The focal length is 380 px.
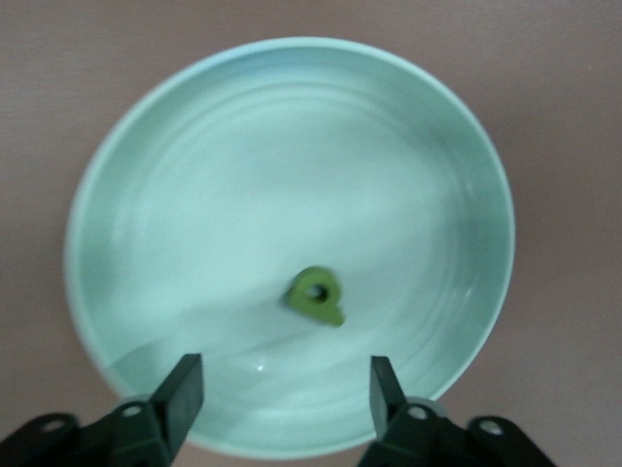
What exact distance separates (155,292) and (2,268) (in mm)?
70

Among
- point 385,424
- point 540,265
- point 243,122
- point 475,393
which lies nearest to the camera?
point 385,424

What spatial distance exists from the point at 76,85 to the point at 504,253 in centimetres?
20.5

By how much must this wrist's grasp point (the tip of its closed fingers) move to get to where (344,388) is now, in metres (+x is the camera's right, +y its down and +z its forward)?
(0.028, 0.027, 0.048)

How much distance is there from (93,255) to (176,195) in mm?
42

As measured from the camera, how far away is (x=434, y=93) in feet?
0.504

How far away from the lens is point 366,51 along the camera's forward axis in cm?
14.1

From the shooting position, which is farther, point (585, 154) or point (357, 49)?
point (585, 154)

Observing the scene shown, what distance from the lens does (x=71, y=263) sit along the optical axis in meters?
0.148

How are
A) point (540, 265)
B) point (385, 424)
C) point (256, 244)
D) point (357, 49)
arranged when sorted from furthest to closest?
1. point (540, 265)
2. point (256, 244)
3. point (357, 49)
4. point (385, 424)

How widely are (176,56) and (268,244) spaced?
9.1cm

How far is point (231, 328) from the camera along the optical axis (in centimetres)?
19.3

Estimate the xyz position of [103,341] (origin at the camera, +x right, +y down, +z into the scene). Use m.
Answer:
(-0.093, 0.047, 0.165)

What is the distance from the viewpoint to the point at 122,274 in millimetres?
169

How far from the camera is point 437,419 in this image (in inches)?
4.27

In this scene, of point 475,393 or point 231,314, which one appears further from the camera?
point 475,393

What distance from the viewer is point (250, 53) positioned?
5.31 inches

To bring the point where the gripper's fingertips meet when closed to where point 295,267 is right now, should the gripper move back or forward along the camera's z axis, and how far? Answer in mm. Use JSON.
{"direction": "forward", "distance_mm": 26}

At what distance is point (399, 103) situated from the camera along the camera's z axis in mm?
163

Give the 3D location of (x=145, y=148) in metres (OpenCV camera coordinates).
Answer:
(-0.068, -0.035, 0.151)

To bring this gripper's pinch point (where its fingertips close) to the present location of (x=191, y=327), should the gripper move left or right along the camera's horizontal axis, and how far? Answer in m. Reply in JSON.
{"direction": "left", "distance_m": 0.050}

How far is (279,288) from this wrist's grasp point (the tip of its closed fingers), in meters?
0.043

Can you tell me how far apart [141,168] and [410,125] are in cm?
11.8

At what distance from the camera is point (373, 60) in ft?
0.481

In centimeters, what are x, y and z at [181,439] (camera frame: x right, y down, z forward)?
(-4.6, 7.1, 12.9)

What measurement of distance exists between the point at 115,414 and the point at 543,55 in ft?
0.765

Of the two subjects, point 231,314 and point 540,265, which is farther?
point 540,265
